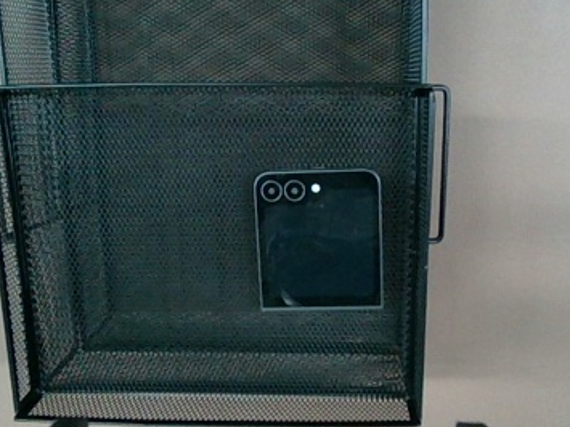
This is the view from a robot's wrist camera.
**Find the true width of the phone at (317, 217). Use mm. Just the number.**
71

